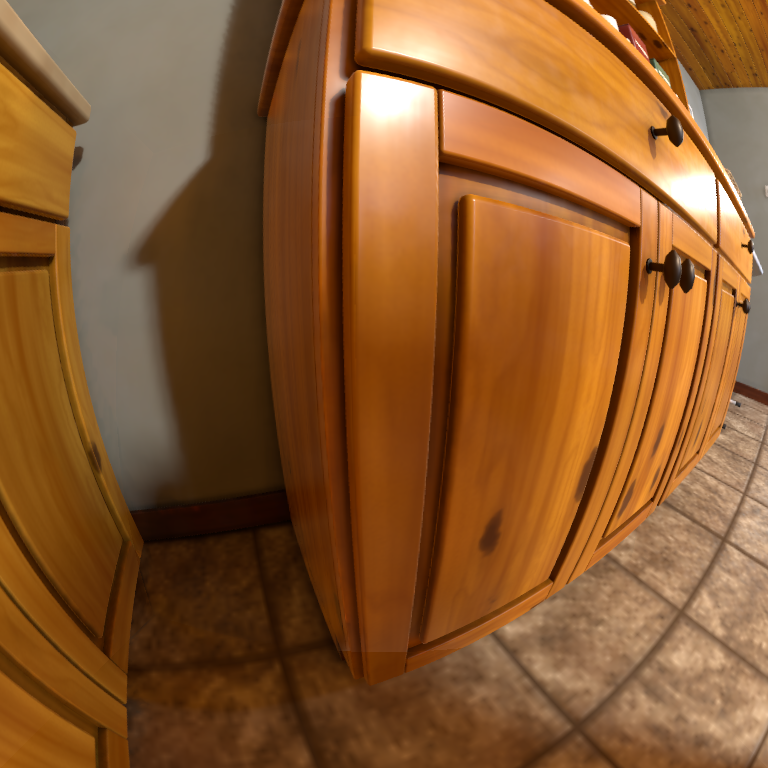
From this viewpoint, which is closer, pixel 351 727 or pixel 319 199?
pixel 319 199

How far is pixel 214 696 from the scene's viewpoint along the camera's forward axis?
0.321m

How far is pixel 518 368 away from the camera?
233mm

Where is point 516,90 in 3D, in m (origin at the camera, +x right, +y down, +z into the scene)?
(0.092, -0.203, 0.162)

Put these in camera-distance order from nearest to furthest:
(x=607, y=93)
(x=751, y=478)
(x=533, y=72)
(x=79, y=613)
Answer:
(x=533, y=72) < (x=607, y=93) < (x=79, y=613) < (x=751, y=478)

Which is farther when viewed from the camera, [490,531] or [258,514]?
[258,514]

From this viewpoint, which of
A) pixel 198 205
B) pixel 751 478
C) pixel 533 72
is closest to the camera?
pixel 533 72

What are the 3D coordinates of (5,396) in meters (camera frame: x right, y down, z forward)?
(-0.395, 0.013, 0.197)

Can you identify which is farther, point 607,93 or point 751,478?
point 751,478

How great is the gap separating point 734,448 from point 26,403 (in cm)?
210.4

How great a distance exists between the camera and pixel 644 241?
0.265 m

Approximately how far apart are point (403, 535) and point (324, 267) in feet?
0.630

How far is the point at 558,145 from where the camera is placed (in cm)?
18.8

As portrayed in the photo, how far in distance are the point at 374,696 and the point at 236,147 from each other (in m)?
0.952

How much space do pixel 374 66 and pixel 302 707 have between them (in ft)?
2.301

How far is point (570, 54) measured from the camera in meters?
0.165

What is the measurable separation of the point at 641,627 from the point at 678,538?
336mm

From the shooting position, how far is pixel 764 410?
125.8 cm

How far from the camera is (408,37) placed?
0.413 feet

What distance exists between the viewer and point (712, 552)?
0.501 meters

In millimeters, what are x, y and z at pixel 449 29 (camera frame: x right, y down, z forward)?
(42, -226, 130)

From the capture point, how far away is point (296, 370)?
0.293 m

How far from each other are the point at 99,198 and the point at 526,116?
2.230 ft
